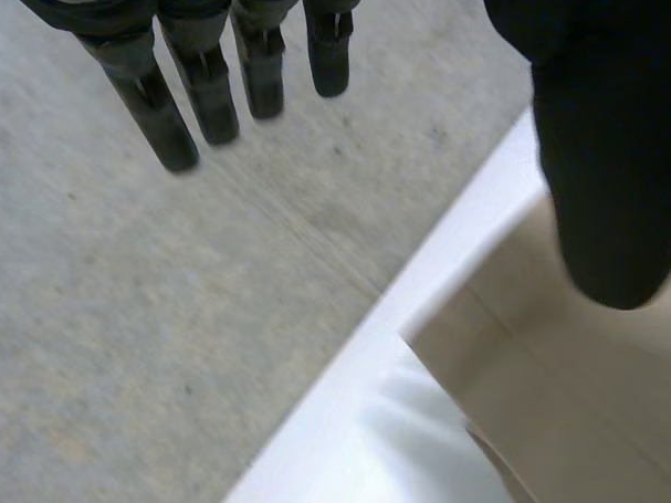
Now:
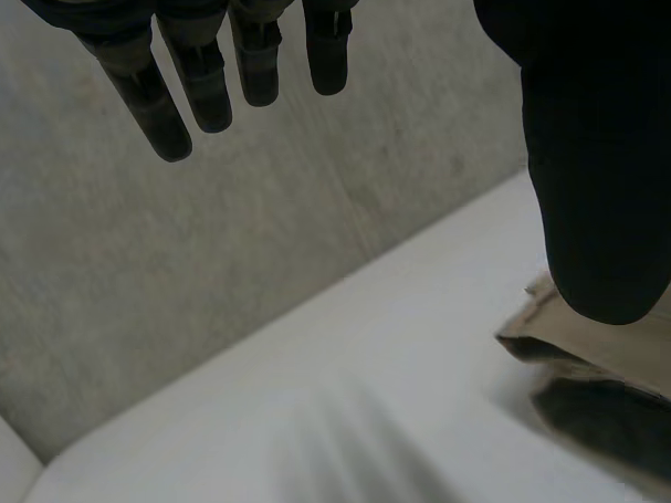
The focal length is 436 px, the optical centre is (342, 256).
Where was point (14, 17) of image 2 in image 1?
out of view
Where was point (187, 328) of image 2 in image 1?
[150, 497]
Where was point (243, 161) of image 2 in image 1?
[152, 232]
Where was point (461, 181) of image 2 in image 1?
[453, 155]
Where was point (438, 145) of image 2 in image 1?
[404, 121]
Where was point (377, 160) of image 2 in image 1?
[333, 167]
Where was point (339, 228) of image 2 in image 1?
[318, 271]
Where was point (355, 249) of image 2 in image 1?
[350, 292]
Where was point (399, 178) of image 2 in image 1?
[371, 179]
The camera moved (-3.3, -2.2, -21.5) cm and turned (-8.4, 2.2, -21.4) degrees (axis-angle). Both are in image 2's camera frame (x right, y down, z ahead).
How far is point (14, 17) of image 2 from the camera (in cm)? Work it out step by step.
Same point in image 1: out of view, so can't triangulate
Depth ≈ 54.4 cm
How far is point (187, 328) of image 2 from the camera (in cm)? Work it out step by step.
Same point in image 1: (150, 497)
Lens distortion: small
Corrected for the turn = (150, 497) rotated by (8.4, -2.2, 21.4) degrees = (80, 340)
Parallax in x = 80 − 187 = -107 px
Pixels from centre = 80 − 342 = -262 px
Depth = (focal length × move right − pixels from centre × move ahead) ÷ parallax = (436 × (-3.3) − (-262) × (-21.5)) ÷ (-107) = (-1438.8 − 5633) ÷ (-107) = -7071.8 ÷ (-107) = 66.1 cm
